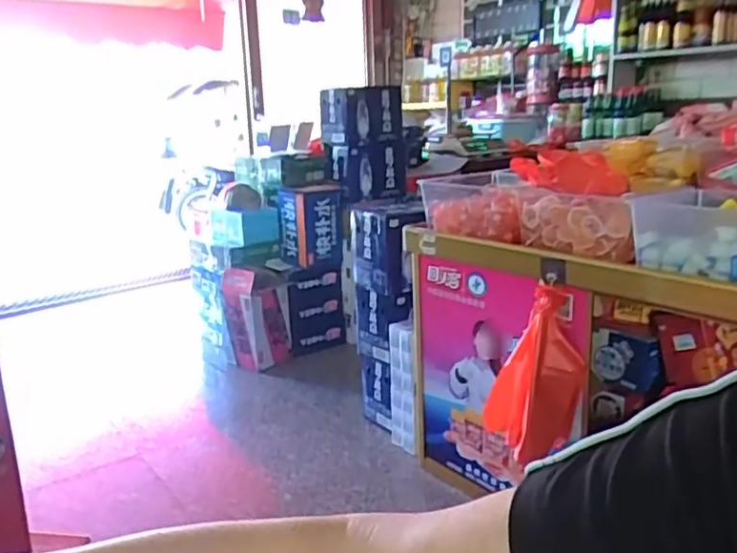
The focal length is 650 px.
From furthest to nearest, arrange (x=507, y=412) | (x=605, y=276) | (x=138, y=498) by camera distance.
1. (x=138, y=498)
2. (x=507, y=412)
3. (x=605, y=276)

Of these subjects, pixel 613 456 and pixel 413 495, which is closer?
pixel 613 456

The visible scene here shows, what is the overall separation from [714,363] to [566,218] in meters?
0.78

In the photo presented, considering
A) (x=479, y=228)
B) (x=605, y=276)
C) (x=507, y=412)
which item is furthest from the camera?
(x=479, y=228)

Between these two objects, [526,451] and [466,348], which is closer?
[526,451]

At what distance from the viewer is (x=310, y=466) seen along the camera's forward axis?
6.980 feet

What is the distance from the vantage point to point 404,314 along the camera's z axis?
217.3 cm

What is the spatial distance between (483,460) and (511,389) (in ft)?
1.28

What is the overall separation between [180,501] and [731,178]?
5.551 feet

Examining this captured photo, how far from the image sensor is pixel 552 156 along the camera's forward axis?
1669 millimetres

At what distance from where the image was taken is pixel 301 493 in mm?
1957

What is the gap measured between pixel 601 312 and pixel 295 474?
1.15m

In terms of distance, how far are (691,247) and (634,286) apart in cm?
13.7

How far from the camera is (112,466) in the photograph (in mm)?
2184

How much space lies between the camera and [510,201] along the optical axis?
5.625ft

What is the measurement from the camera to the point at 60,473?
217.9 cm

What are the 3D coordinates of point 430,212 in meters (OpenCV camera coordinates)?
(0.181, -0.188, 1.912)

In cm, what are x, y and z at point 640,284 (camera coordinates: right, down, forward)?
(55.1, 1.6, 133.1)

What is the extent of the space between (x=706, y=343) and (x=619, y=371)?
0.38 m

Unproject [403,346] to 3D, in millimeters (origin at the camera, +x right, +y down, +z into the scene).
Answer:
(111, 221, 2066)

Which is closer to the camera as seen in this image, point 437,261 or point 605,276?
point 605,276

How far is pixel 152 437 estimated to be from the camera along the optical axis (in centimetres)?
231.9

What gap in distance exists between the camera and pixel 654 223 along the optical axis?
1407 millimetres
